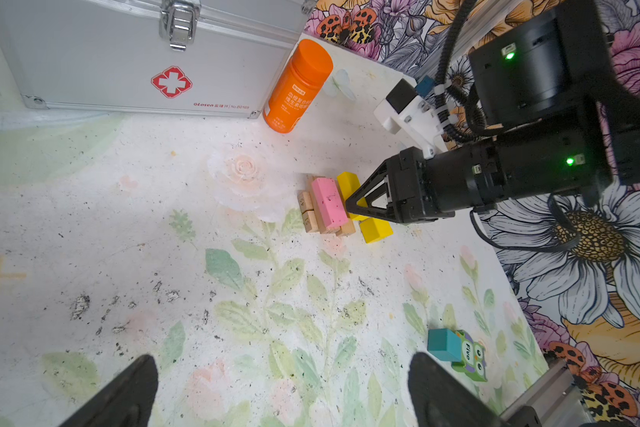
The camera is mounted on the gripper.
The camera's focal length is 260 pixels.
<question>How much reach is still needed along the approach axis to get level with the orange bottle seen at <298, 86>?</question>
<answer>I'd say 30.5cm.</answer>
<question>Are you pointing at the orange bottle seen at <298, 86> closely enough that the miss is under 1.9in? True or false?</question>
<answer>false</answer>
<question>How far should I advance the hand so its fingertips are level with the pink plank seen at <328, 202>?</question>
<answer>Roughly 24.0cm ahead of the tips.</answer>
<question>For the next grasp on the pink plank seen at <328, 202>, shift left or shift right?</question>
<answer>Right!</answer>
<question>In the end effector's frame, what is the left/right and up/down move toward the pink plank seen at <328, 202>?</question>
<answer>Move 5.8cm to the right and 3.8cm down.</answer>
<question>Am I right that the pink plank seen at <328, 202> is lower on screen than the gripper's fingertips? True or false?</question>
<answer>False.</answer>
